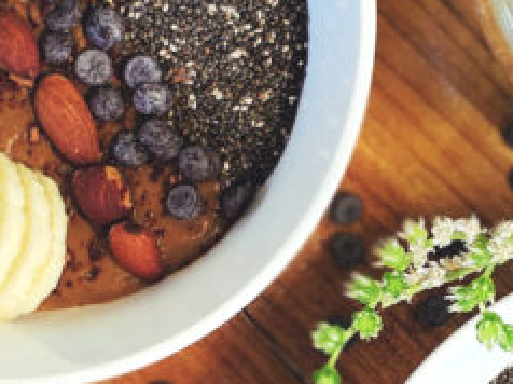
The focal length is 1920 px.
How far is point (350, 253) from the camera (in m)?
0.488
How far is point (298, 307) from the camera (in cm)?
49.4
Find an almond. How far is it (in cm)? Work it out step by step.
Position in the image: (67, 119)
Endpoints: (46, 76), (89, 162)
Apparent size = sqrt((89 - 46)^2 + (162 - 76)^2) = 96 px
Actual size: about 2.4 cm
Distance from the camera = focal length * actual size / apparent size = 1920 * 2.4 / 96 = 48.0 cm
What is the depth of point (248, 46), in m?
0.482
